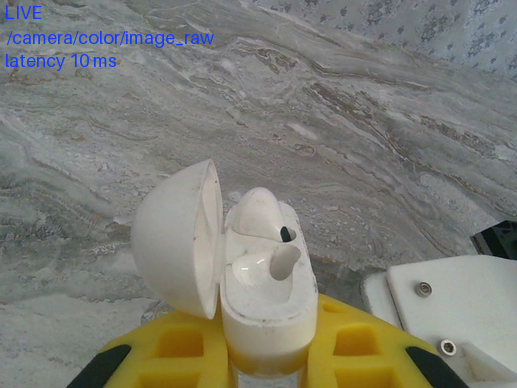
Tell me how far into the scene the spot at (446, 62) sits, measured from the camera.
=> Approx. 57.0cm
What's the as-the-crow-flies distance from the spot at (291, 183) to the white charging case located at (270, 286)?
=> Approx. 20.5cm
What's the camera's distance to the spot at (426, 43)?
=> Approx. 57.0cm
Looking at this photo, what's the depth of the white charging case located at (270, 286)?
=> Approx. 6.7cm
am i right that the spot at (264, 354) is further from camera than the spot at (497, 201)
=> No
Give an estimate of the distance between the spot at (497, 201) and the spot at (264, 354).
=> Approx. 40.0cm
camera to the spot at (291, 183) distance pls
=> Approx. 26.9cm
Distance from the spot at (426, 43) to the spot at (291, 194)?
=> Approx. 49.5cm
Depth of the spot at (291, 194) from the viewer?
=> Approx. 26.2cm
